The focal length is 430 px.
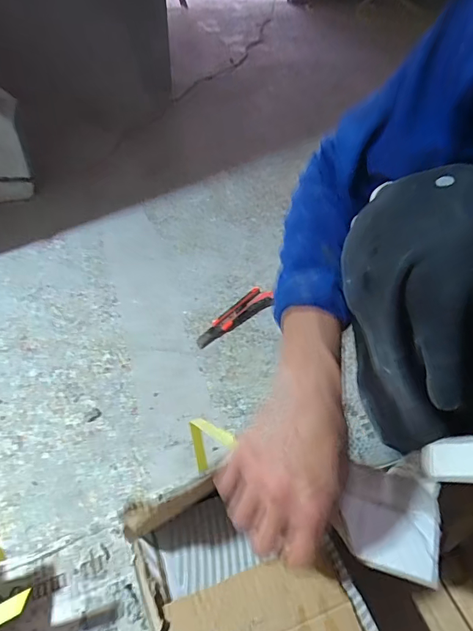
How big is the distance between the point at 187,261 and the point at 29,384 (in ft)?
1.27

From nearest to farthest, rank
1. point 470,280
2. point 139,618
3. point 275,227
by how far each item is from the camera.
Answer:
point 470,280 < point 139,618 < point 275,227

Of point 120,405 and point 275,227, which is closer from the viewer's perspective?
point 120,405

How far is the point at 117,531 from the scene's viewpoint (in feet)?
1.25

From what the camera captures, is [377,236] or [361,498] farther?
[361,498]

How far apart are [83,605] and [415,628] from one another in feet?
1.09

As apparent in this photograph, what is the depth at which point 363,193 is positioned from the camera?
35.3 centimetres

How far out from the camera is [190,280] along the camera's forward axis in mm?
851

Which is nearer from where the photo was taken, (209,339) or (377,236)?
(377,236)

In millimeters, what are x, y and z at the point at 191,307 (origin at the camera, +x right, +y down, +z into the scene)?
(-84, -14, 799)

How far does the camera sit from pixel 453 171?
0.26m

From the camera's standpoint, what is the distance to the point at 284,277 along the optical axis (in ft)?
1.24

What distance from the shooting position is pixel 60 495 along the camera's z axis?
1.783 feet

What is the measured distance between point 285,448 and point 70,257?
71.9 centimetres

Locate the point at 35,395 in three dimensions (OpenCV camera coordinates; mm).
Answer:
(-304, 121, 644)

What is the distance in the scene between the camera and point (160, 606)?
344mm

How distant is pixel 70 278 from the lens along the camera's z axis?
0.83 metres

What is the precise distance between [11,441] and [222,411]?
29.6cm

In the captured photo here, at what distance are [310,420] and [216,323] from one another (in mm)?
458

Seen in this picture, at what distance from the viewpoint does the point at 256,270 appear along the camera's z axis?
0.88m

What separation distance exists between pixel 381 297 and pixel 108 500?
445 mm

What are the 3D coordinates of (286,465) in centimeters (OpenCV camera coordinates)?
(3.5, 10.5, 30.0)

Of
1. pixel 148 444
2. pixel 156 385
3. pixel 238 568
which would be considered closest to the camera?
pixel 238 568
